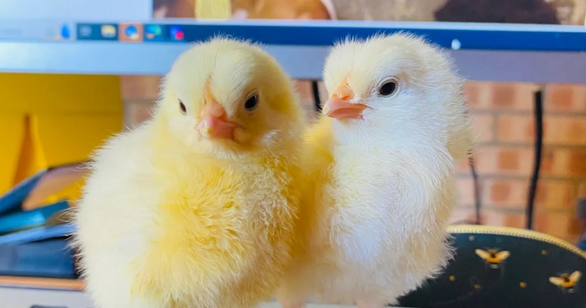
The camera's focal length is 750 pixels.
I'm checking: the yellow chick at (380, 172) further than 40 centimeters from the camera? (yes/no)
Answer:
No
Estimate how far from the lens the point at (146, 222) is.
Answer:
About 20.3 centimeters
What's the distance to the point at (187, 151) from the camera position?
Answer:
About 21.1 centimeters
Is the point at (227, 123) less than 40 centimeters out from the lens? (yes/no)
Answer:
Yes
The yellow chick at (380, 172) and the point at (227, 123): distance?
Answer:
About 4.8 centimeters
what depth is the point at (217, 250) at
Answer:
About 20.3 centimeters
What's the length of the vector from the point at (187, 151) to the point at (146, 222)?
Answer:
About 2.3 centimeters
